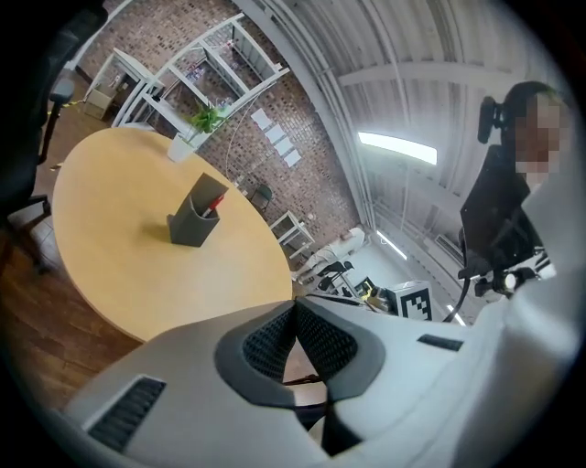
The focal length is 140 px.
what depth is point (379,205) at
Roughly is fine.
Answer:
It's 3.26 metres away.
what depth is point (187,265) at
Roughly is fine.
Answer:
It's 0.24 metres away.
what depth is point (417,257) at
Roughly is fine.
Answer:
It's 2.87 metres away.
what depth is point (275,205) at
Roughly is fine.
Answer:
It's 2.82 metres away.
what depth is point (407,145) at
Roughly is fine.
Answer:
It's 1.07 metres away.
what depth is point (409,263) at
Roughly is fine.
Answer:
It's 3.35 metres away.
